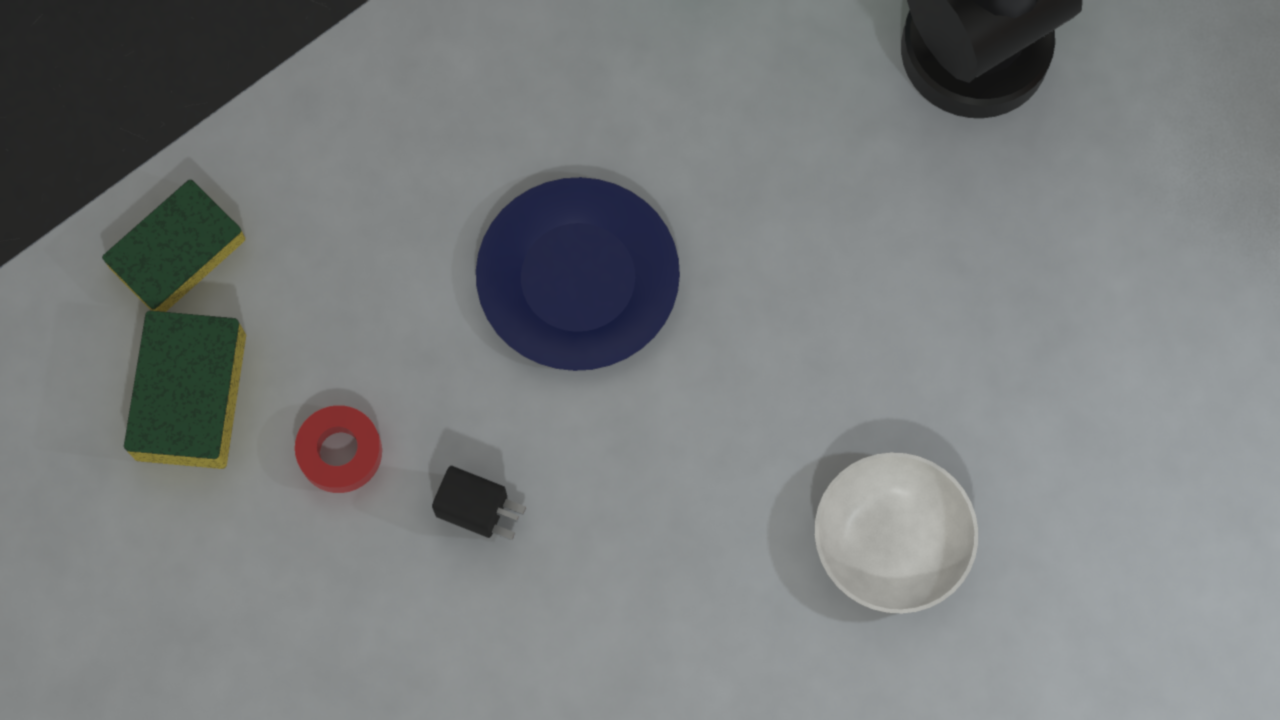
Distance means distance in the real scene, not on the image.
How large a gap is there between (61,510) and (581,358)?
0.426m

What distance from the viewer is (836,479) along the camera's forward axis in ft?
5.444

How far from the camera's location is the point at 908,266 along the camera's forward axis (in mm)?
1748

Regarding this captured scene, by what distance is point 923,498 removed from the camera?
1.685 meters

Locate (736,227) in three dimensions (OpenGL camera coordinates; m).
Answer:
(0.079, 0.108, -1.757)

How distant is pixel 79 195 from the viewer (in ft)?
8.390

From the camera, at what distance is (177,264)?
171.8 cm

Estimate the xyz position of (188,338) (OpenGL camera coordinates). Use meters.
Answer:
(-0.355, 0.017, -1.688)

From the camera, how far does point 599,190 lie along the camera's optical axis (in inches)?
68.97

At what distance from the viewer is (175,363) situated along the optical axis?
1682 millimetres

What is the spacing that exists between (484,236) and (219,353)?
232 millimetres

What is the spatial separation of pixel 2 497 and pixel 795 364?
2.089 feet

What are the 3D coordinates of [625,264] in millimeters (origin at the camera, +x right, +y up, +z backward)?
(-12, 78, -1744)

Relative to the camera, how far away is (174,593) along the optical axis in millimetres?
1670

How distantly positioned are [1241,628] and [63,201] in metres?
1.510

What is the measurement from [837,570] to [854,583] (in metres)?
0.017

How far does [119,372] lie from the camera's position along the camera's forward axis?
172.0cm

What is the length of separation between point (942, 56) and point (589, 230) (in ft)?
1.041
